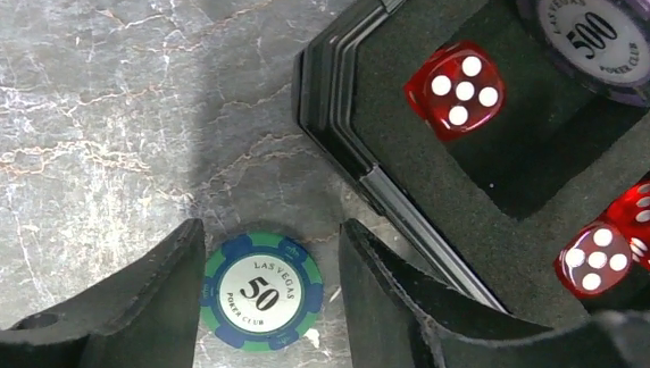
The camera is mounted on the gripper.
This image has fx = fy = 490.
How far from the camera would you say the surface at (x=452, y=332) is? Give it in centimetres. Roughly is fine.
7 centimetres
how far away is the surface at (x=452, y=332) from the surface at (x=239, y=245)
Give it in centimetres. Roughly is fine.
9 centimetres
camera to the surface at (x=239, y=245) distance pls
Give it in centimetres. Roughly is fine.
14 centimetres
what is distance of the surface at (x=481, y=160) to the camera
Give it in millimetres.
131 millimetres
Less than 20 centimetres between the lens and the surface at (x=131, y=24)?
Yes
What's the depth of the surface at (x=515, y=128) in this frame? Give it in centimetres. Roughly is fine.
13 centimetres
